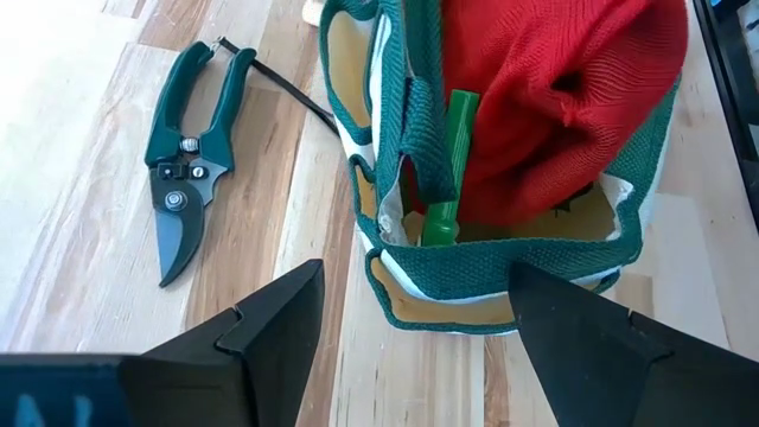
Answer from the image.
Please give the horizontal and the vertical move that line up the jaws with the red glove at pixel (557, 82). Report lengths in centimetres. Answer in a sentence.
The alignment correction needed for the red glove at pixel (557, 82) in the end effector's frame is 4.7 centimeters right and 5.4 centimeters up.

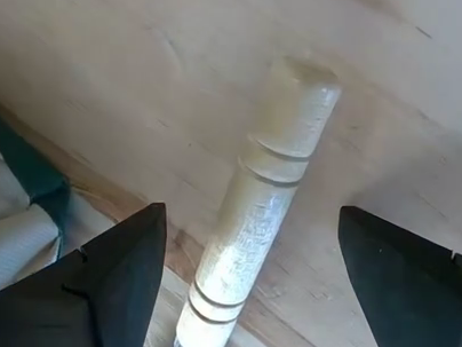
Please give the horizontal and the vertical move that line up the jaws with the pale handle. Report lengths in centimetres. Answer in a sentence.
The alignment correction needed for the pale handle in the end effector's frame is 0.0 centimeters right and 1.0 centimeters up.

